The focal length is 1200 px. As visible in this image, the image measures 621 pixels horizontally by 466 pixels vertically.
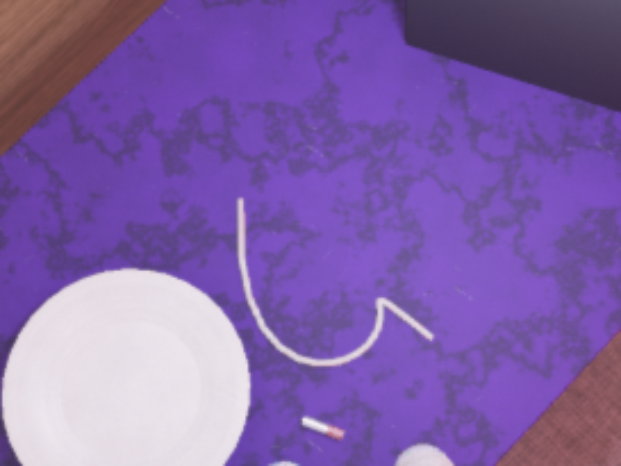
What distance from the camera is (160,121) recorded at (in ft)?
4.32

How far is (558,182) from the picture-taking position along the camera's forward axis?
1.28m

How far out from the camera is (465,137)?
129.0 centimetres

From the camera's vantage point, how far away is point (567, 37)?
1105 millimetres

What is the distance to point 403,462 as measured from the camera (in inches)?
43.68

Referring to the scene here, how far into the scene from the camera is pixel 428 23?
47.60 inches

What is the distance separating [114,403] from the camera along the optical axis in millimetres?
1275
